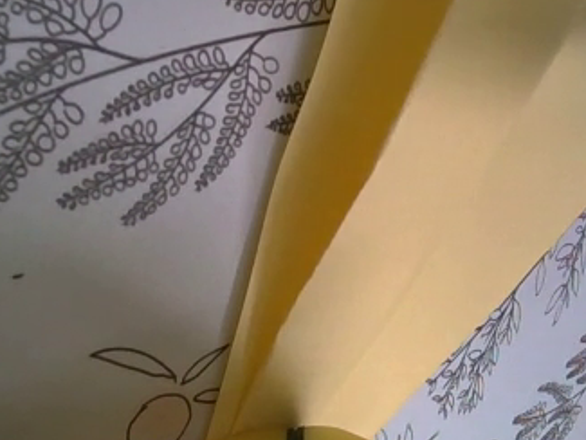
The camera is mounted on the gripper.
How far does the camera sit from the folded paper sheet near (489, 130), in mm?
About 112 mm.
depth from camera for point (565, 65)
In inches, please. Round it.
About 5 in.
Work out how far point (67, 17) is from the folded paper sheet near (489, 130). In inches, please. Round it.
About 3 in.
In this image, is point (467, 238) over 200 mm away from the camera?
No.
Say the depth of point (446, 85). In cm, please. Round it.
About 10 cm.
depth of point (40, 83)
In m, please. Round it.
About 0.06 m.
